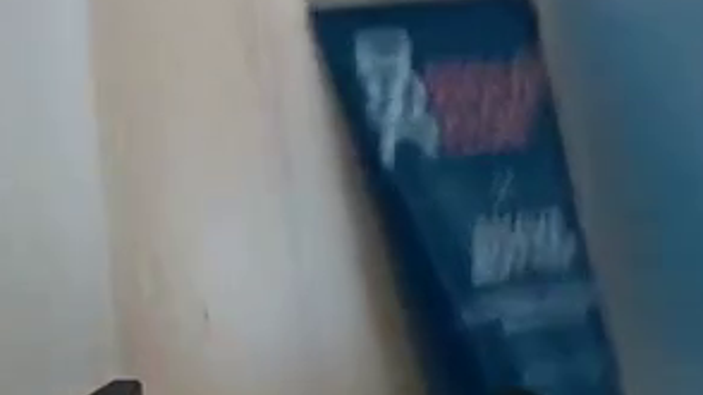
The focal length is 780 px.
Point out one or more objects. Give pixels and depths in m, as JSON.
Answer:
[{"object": "dark navy tube", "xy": [481, 231], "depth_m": 0.132}]

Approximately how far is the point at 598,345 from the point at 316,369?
0.05 metres

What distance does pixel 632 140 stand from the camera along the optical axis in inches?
5.77

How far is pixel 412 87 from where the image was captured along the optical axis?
0.14 m

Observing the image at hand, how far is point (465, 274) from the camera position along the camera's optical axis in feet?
0.42

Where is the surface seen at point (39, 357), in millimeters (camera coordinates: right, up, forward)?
(-52, -27, 123)

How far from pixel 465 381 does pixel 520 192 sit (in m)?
0.03

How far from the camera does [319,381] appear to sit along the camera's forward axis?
137 millimetres

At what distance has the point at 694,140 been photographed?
0.435ft

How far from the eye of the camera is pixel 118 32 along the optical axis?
0.14 metres

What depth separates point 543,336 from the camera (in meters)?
0.13

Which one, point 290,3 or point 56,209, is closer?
point 56,209

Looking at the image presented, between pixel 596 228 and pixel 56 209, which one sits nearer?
pixel 56 209

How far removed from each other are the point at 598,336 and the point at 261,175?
0.207ft

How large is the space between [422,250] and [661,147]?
1.74 inches

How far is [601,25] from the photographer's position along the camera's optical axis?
153 millimetres

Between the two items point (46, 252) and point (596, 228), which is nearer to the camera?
point (46, 252)

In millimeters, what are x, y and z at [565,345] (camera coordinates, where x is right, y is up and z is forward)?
(34, -24, 127)
